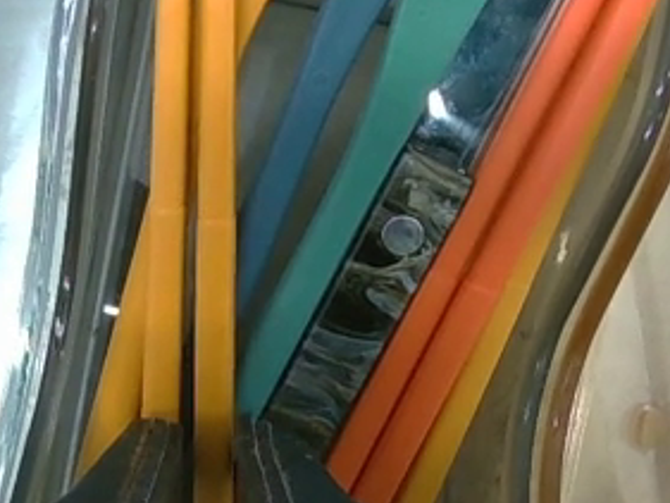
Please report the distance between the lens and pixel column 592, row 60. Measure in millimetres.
approximately 136 mm
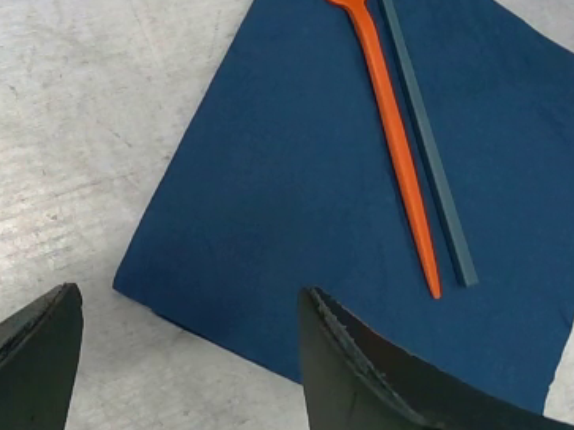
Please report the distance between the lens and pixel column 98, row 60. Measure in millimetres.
approximately 236 mm
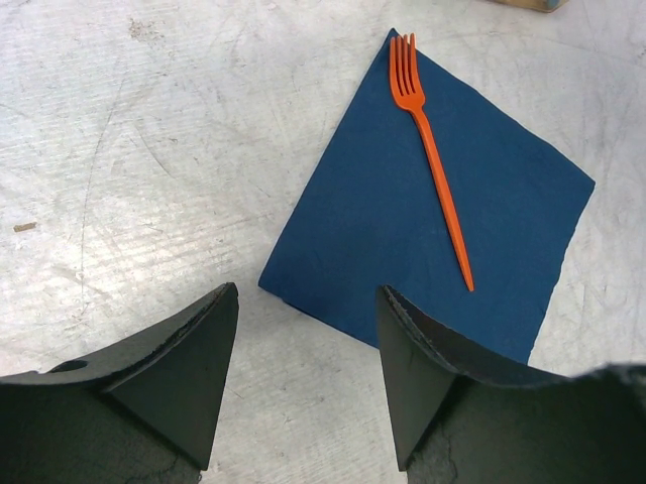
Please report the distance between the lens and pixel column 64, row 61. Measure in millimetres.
approximately 220 mm
